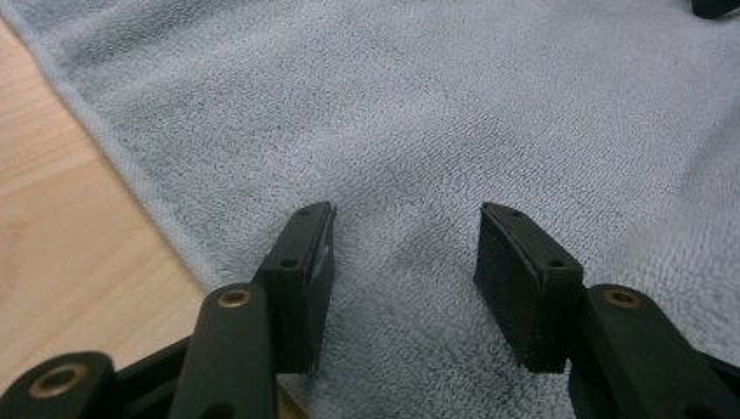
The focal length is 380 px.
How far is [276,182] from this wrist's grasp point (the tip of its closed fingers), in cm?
4.1

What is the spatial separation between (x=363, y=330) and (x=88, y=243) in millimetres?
85

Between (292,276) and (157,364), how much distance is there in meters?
0.026

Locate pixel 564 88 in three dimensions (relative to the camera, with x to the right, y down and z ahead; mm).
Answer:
(94, -59, 181)

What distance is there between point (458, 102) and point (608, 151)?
6.8cm

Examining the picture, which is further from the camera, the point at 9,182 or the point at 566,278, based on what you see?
the point at 9,182

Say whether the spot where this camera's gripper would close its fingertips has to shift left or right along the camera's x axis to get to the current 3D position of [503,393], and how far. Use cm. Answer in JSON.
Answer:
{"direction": "right", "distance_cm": 2.1}

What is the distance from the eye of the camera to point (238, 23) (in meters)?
0.168

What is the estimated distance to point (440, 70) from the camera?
17.3cm

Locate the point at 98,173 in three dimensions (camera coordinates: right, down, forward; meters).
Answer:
(-0.087, -0.012, 0.121)

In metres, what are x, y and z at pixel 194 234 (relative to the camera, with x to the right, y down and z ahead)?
(-0.045, 0.006, 0.097)

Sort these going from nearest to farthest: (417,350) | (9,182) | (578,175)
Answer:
(417,350) < (9,182) < (578,175)

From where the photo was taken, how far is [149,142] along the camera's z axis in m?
0.114

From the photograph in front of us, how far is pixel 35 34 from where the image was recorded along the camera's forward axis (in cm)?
13.6

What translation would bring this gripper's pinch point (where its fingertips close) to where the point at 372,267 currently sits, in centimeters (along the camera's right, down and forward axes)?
(-0.9, 0.8, -1.3)

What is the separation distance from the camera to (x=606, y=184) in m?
0.147

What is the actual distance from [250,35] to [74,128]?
78mm

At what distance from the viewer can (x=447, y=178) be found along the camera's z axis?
0.131 meters

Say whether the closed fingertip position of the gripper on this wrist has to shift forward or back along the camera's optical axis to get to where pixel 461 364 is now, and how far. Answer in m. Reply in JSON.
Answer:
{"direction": "back", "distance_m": 0.024}

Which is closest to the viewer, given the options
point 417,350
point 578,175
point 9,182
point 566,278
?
point 566,278

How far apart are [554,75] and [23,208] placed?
216 millimetres

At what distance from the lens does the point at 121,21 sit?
0.493 feet

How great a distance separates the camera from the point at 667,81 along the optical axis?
196mm

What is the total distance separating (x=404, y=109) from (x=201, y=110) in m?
0.075

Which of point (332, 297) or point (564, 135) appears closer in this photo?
point (332, 297)

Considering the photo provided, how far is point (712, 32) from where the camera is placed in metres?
0.227
